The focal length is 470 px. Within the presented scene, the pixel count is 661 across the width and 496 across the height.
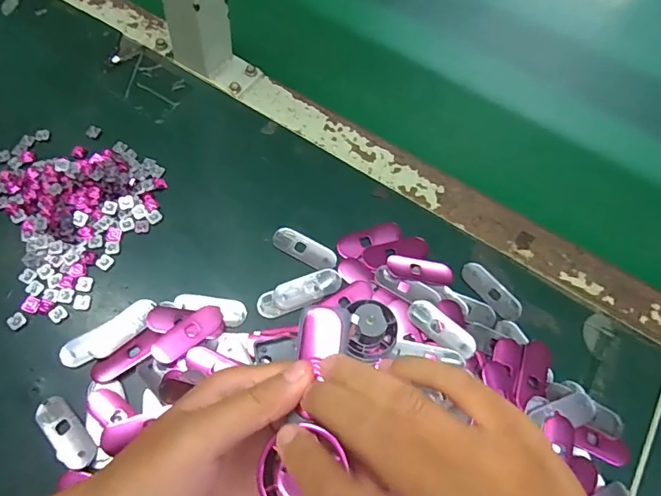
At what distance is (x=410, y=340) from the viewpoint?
325 millimetres

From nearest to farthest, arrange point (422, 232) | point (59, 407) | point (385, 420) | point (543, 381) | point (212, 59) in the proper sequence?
point (385, 420) → point (59, 407) → point (543, 381) → point (422, 232) → point (212, 59)

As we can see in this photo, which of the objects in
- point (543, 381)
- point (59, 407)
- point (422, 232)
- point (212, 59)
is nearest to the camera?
point (59, 407)

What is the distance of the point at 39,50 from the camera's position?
0.417 m

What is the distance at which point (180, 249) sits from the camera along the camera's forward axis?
13.34 inches

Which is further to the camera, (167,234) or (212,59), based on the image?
(212,59)

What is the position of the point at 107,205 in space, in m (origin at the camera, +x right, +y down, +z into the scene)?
(-0.166, -0.031, 0.343)

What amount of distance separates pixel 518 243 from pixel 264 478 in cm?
26.5

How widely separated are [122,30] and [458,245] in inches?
14.21

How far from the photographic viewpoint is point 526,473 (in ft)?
0.571

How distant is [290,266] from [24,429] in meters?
0.194

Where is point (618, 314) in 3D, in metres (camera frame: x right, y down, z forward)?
(0.207, 0.048, 0.356)

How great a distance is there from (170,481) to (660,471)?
302mm

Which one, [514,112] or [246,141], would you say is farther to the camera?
[514,112]

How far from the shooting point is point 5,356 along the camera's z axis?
0.970 ft

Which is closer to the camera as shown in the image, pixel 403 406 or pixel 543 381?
pixel 403 406

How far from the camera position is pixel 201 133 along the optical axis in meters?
0.387

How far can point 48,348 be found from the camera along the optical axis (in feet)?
0.979

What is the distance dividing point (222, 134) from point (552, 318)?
0.290 m

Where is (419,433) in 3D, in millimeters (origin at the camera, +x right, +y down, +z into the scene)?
(31, 64, 166)

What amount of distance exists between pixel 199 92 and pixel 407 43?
0.682 ft

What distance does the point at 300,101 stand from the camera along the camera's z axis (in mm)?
420

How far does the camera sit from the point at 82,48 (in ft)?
1.376
